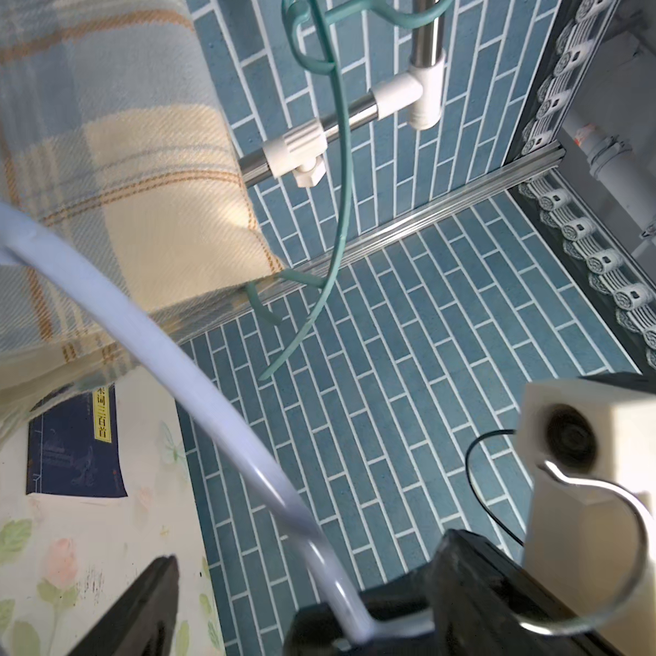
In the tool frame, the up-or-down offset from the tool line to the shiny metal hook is 2.2 cm down.
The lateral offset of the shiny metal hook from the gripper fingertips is 9.2 cm right.
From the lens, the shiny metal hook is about 10.7 cm away.
